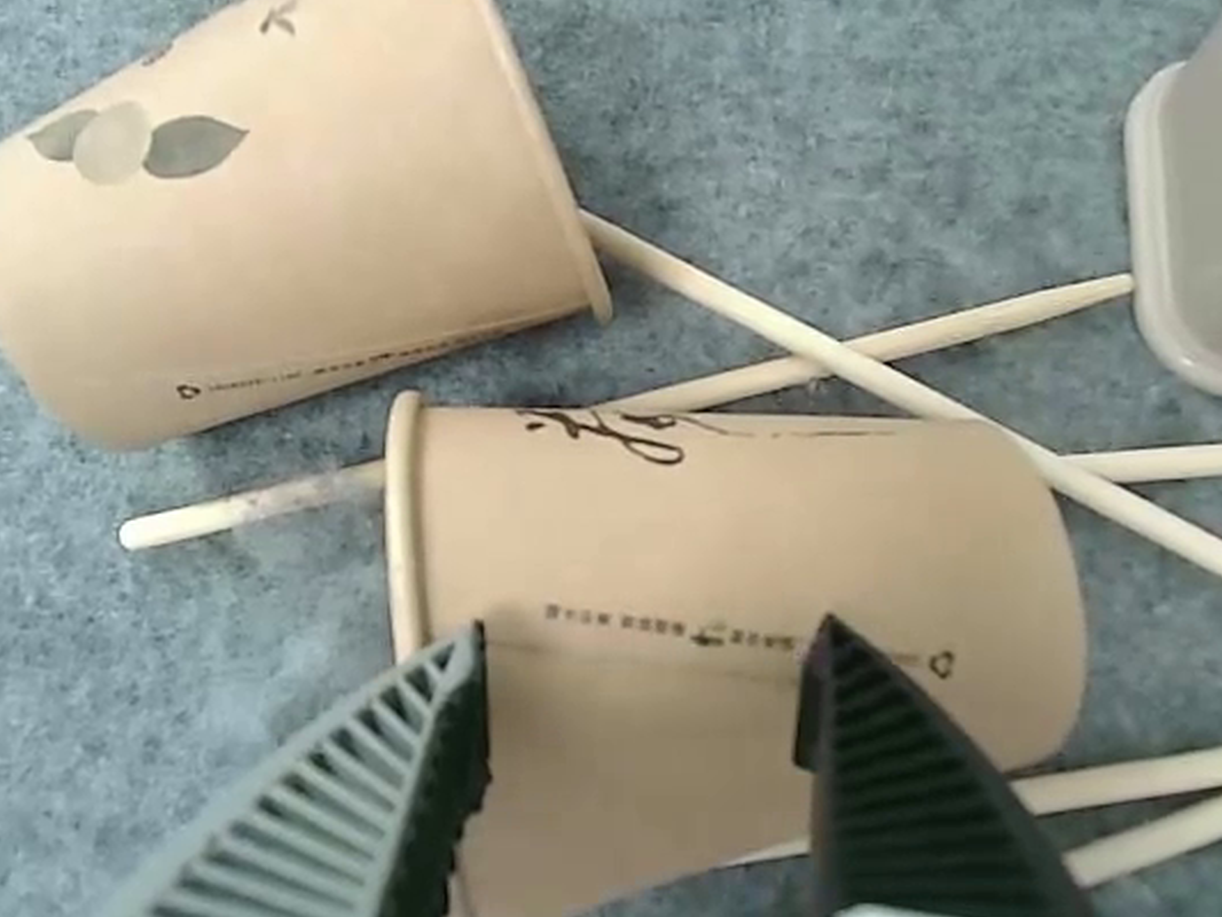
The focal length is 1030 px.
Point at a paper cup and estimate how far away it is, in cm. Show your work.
Position in the image: (757, 599)
Endpoints: (699, 415), (780, 852)
Apparent size = √((780 − 699)² + (852 − 415)²) = 444 px
True size ≈ 6.2 cm
Distance = focal length × true size / apparent size = 1030 × 6.2 / 444 = 14.4 cm
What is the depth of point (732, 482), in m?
0.142
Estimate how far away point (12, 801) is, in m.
0.175
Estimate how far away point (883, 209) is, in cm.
19.5
